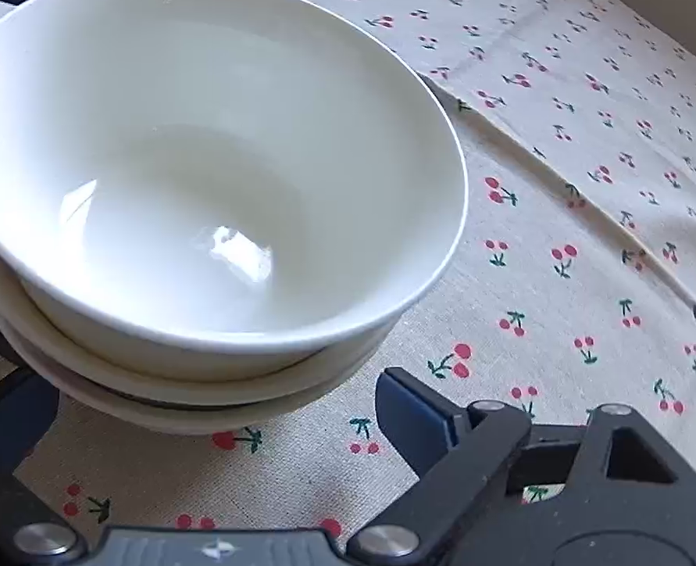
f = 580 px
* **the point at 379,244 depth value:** 133 millimeters
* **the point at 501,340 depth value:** 209 millimeters
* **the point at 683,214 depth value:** 274 millimeters
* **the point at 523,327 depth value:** 215 millimeters
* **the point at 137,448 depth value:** 156 millimeters
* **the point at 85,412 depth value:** 158 millimeters
